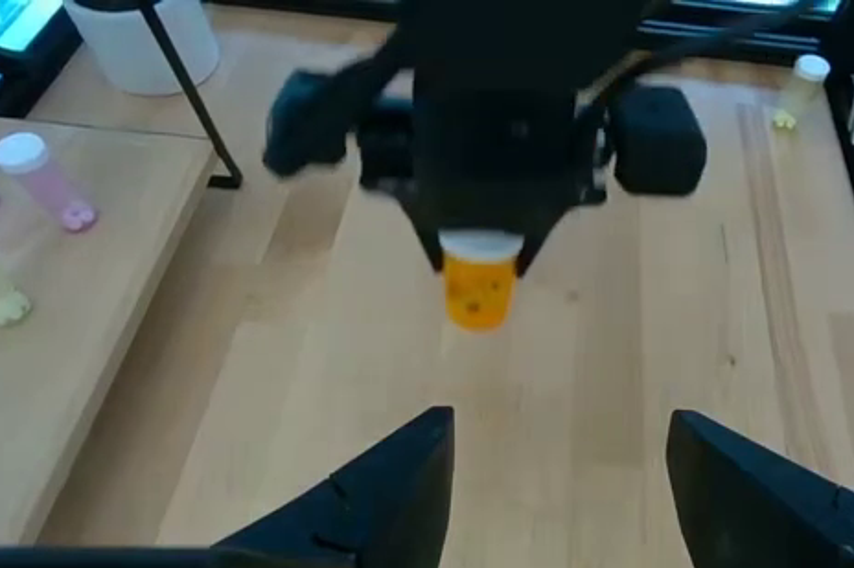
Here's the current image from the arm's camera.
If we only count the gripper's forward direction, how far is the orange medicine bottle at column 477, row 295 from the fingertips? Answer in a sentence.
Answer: The forward offset of the orange medicine bottle at column 477, row 295 from the gripper's fingertips along the tool axis is 8.2 in.
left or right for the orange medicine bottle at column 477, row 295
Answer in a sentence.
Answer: In the photo, the orange medicine bottle at column 477, row 295 is found to the left of the gripper.
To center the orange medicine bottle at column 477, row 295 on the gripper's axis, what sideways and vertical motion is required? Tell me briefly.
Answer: You'd move 1.1 in left and 1.3 in down.
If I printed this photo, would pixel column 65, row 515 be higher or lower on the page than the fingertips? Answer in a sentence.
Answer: Pixel column 65, row 515 is lower in the photo.
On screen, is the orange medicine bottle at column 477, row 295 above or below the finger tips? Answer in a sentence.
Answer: The orange medicine bottle at column 477, row 295 appears above the finger tips in the photo.
